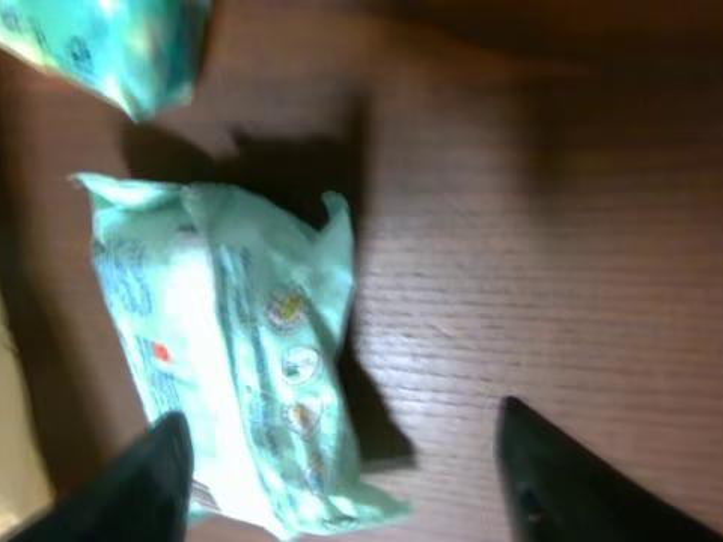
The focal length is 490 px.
> Work out how far the spot at 110,228 is from the camera's viewpoint. Report lengths in inches. Tell me briefly.
About 4.4 inches.
> In the actual world, the spot at 110,228 is how far from the spot at 327,103 in inches? Tell me briefly.
Estimated: 2.4 inches.
> Which is closer to where the photo was taken from, the spot at 104,26 or the spot at 475,163? Answer in a sentence.
The spot at 104,26 is in front.
> How far are the spot at 467,347 and the spot at 413,148 from each other in inches? Answer in a sentence.
They're about 2.3 inches apart.
> Which is nearer in depth, the spot at 327,103 or the spot at 467,347? Answer in a sentence.
The spot at 327,103 sits closer.
> distance from camera to the spot at 15,71 in inches? Tell me briefly.
Around 5.0 inches.
